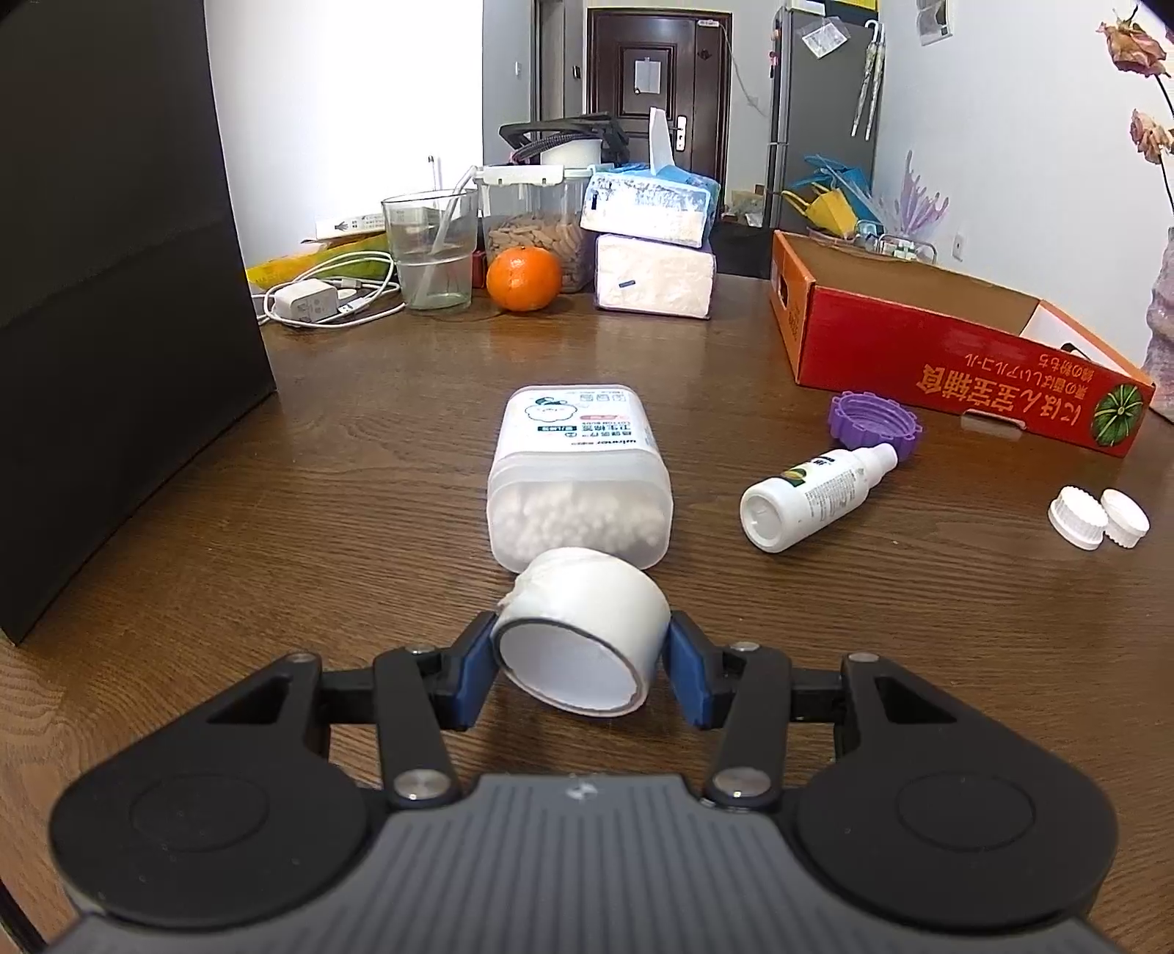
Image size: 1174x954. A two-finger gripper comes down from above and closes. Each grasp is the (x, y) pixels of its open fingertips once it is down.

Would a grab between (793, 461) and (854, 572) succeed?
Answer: Yes

